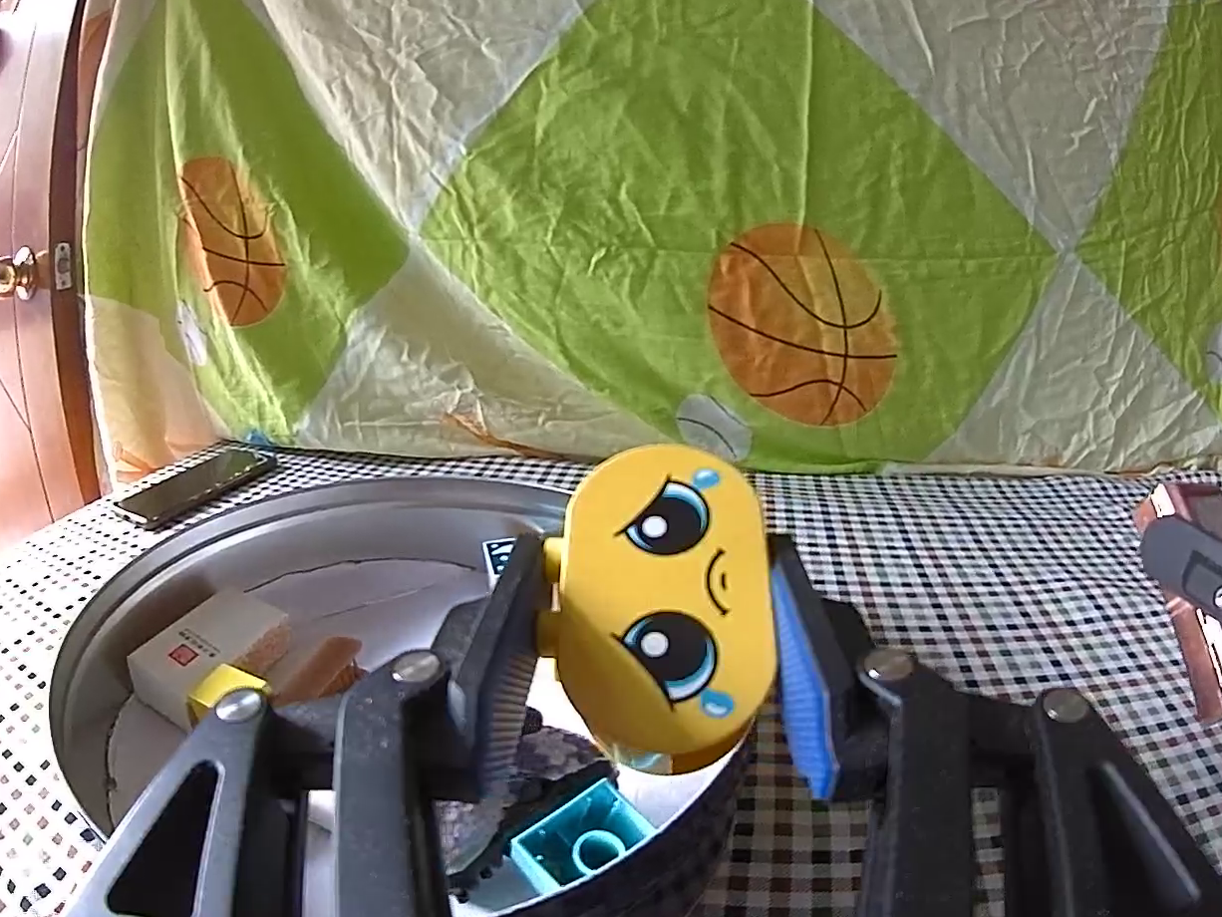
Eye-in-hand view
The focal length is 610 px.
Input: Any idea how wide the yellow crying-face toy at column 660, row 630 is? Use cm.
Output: Somewhere near 3.8 cm.
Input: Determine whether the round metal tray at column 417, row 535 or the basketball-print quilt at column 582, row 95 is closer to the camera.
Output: Should be the round metal tray.
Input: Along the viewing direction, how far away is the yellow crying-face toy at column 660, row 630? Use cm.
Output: About 10.0 cm from the camera.
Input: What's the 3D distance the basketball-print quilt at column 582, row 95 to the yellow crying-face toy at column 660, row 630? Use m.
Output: The distance is about 0.417 m.
